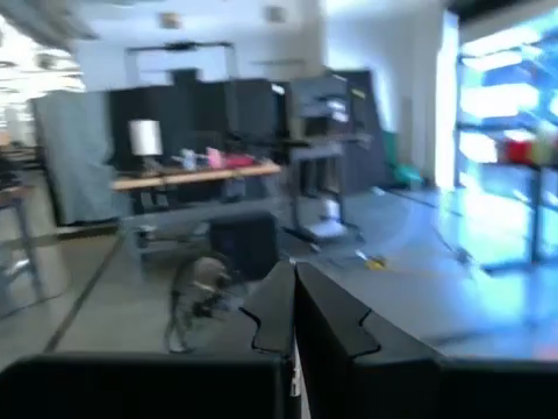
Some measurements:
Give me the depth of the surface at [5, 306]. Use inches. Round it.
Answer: 101 inches
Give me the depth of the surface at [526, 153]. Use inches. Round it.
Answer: 88 inches
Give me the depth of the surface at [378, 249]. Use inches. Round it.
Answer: 124 inches
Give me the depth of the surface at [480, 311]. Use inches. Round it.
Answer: 85 inches
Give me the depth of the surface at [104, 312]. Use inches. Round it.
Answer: 95 inches
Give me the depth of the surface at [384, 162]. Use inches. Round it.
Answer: 197 inches
